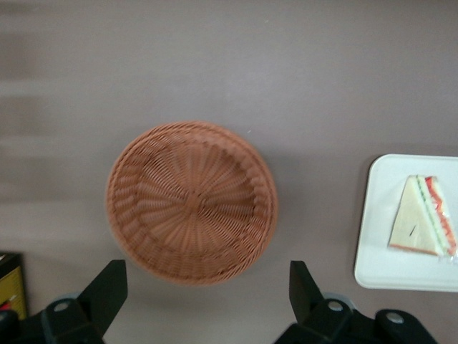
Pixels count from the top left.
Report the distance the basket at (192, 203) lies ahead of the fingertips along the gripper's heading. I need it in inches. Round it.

14 inches

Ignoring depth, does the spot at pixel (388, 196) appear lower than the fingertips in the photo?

no

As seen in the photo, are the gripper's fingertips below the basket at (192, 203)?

yes

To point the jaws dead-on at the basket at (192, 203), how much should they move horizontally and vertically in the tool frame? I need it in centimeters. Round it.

6 centimeters to the left, then 6 centimeters down

